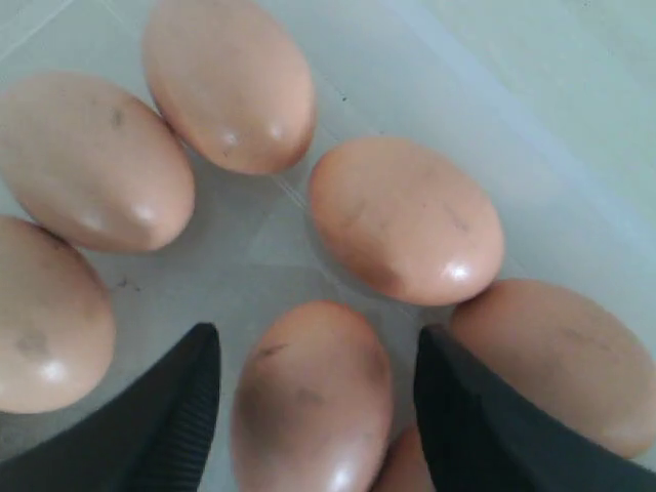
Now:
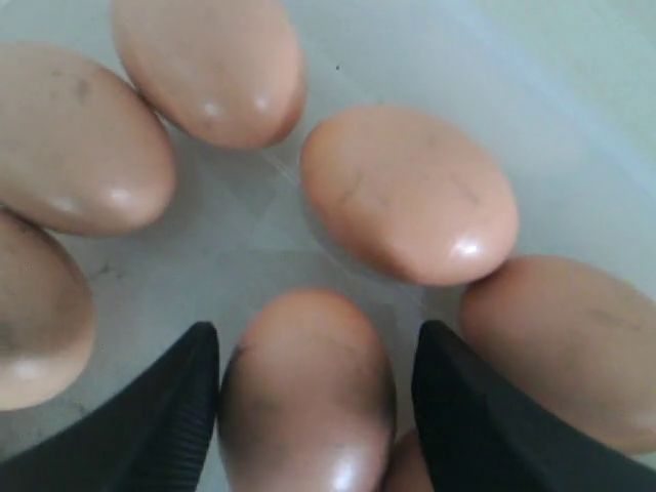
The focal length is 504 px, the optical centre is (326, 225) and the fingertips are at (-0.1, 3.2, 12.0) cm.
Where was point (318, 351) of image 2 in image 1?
[326, 357]
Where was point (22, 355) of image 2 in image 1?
[50, 361]
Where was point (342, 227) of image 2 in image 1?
[346, 248]
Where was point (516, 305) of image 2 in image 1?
[499, 323]
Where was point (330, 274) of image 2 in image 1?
[332, 291]
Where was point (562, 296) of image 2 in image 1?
[540, 316]
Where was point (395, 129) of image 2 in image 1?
[395, 161]
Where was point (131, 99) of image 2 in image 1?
[158, 127]
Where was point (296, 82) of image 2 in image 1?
[308, 114]
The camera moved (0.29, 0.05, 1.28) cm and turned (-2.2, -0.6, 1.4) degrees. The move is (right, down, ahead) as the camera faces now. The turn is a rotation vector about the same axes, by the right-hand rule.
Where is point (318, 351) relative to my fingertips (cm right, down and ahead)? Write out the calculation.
In image 1: (326, 357)
Lens distortion: small, but there's too little parallax to triangulate reliably
Depth: about 10.5 cm
Right of the camera = (x - centre x) * depth / focal length = (318 - 326) * 10.5 / 504 = -0.2 cm
Down from the camera = (y - centre y) * depth / focal length = (351 - 225) * 10.5 / 504 = 2.6 cm
Offset = (right, down, depth) - fingertips = (-0.2, 2.6, 10.5) - (-0.1, 3.2, 12.0) = (-0.1, -0.6, -1.5) cm
Would closing now pinch that exact spot? maybe
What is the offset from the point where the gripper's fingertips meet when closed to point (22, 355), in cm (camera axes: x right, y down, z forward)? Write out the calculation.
In image 1: (50, 361)
Lens distortion: small
Corrected for the turn = (50, 361) rotated by (2.2, 0.6, -1.4) degrees = (63, 346)
Disparity in x = 63 - 22 = 41 px
Pixels from centre = 63 - 326 = -263 px
Depth = (focal length * move right - pixels from centre * move ahead) / disparity = (504 * 0.29 - (-263) * 1.28) / 41 = (146.16 - (-336.64)) / 41 = 482.8 / 41 = 11.8 cm
Right of the camera = (x - centre x) * depth / focal length = (22 - 326) * 11.8 / 504 = -7.1 cm
Down from the camera = (y - centre y) * depth / focal length = (355 - 225) * 11.8 / 504 = 3.0 cm
Offset = (right, down, depth) - fingertips = (-7.1, 3.0, 11.8) - (-0.1, 3.2, 12.0) = (-7.0, -0.2, -0.2) cm
Would closing now pinch that exact spot? no
